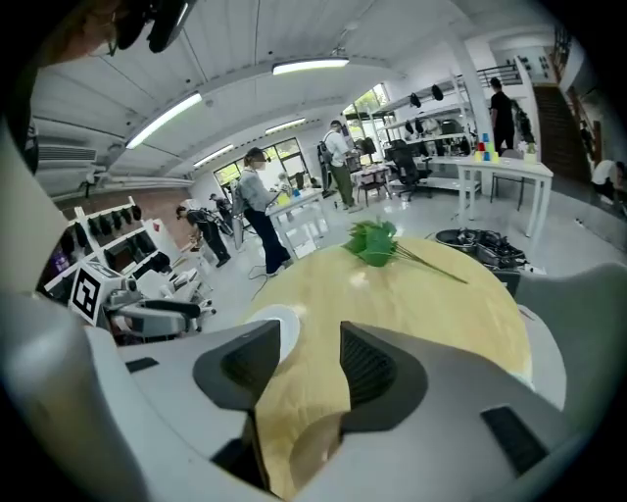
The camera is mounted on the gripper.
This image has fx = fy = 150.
Input: Estimate the camera's range to the plate located at (290, 328). Use feet. Roughly is fine.
Output: 1 ft, roughly.
Input: Need depth of pixel (392, 256) from the camera. Use feet. Roughly is fine.
Output: I'd estimate 1 ft.
Input: I want to know how far pixel (330, 287) is from the camera. Use feet. Roughly is fine.
Output: That's 1 ft.
Input: What's the depth of pixel (235, 120) in this frame, in feet? Roughly is fine.
Output: Roughly 8 ft.
Input: In terms of distance to the camera, which is greater: pixel (182, 241) or pixel (283, 149)?
Output: It's pixel (283, 149).
Input: Compute the depth of pixel (204, 249) in camera coordinates. Use feet. Roughly is fine.
Output: 10 ft, roughly.
Input: i need the depth for pixel (212, 134)
Use feet. Roughly is fine.
Output: It's 9 ft away.
